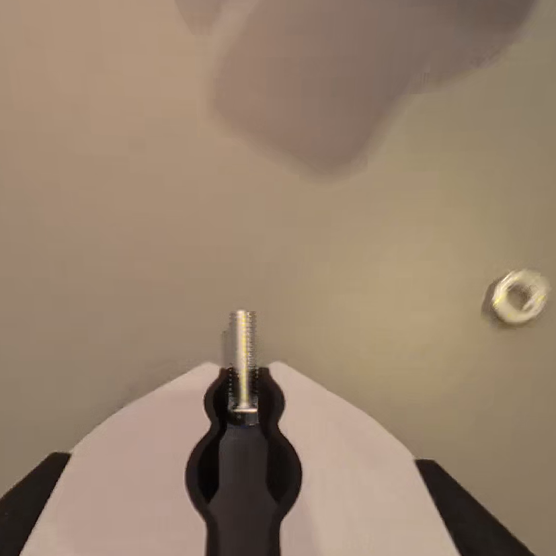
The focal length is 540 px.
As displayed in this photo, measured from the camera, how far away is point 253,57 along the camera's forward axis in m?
0.178

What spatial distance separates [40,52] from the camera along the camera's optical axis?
0.590ft

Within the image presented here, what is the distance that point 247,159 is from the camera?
0.566 feet

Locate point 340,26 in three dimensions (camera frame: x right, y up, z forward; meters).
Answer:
(0.017, 0.068, 0.180)

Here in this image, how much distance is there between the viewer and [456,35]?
17.9 centimetres

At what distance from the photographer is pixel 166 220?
169mm

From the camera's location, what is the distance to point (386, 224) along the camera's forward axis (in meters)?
0.168

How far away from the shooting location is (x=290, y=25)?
0.180 metres

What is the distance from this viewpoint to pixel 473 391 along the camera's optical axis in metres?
0.157

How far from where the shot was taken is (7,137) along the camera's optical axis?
175 mm

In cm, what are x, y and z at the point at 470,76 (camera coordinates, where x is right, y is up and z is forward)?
(5.4, 5.3, 17.6)
